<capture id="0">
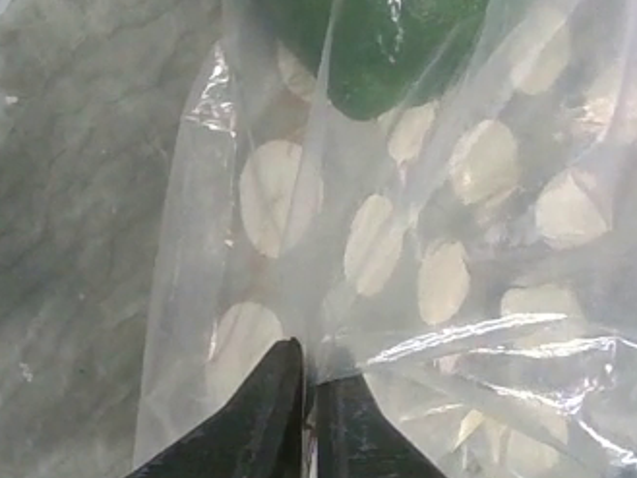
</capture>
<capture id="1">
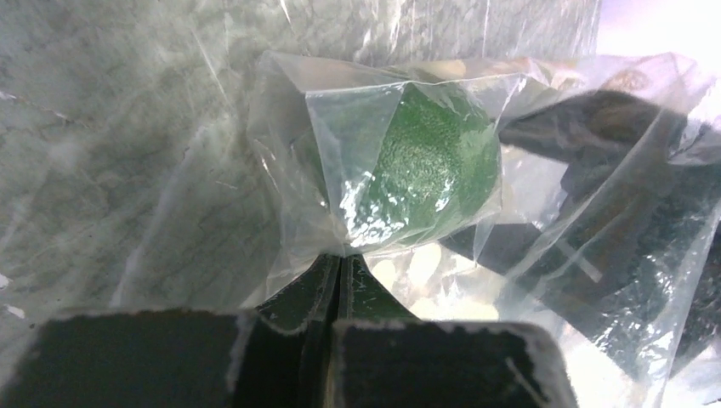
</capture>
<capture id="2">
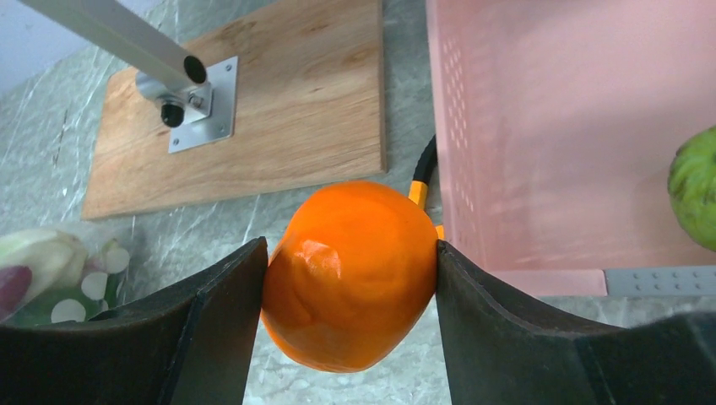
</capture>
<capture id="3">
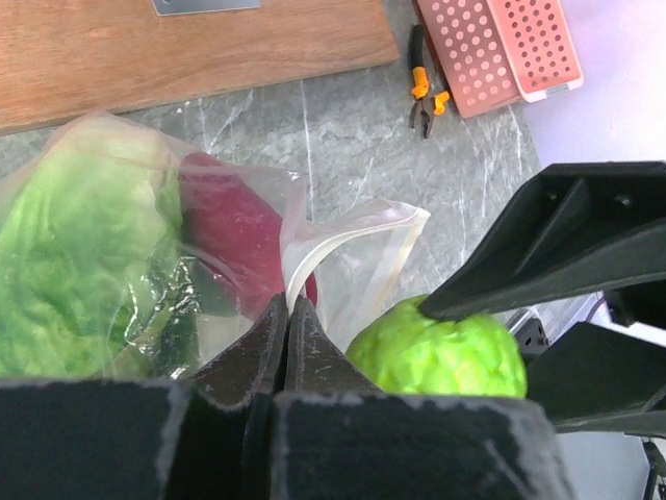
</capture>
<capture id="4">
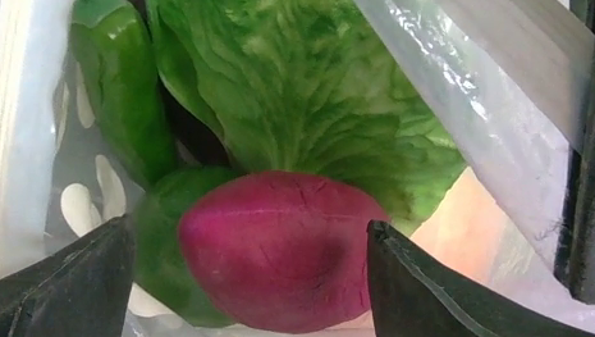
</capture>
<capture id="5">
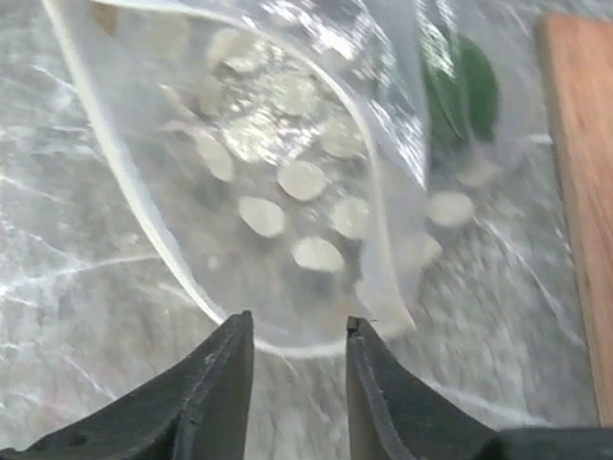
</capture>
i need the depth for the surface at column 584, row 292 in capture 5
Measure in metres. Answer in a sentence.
The surface at column 584, row 292 in capture 5 sits about 0.383 m away.
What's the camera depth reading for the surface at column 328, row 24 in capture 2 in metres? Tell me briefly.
Looks like 0.362 m.
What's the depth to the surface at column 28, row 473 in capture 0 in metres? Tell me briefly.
The depth is 0.186 m.
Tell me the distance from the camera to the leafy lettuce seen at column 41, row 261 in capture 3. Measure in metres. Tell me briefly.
Estimated at 0.239 m.
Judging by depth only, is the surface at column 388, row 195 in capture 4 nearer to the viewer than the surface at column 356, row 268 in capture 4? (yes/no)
No.
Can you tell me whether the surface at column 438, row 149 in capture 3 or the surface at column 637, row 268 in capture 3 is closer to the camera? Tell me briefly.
It's the surface at column 637, row 268 in capture 3.
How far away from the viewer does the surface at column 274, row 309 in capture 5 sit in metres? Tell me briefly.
Looks like 0.331 m.
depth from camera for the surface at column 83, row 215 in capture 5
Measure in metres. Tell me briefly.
About 0.344 m from the camera.
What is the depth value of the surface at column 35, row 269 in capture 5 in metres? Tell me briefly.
About 0.329 m from the camera.
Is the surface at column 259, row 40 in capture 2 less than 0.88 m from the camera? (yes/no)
Yes.
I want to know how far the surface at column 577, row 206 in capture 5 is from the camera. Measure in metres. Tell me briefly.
That's 0.396 m.
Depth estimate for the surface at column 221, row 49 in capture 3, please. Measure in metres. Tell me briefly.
Maybe 0.372 m.
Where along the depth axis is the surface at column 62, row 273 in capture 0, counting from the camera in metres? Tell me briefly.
Estimated at 0.184 m.
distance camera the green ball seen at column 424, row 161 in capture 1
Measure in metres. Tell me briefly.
Its depth is about 0.126 m.
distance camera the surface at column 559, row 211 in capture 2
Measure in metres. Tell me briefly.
Close to 0.240 m.
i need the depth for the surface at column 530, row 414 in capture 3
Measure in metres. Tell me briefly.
It's 0.034 m away.
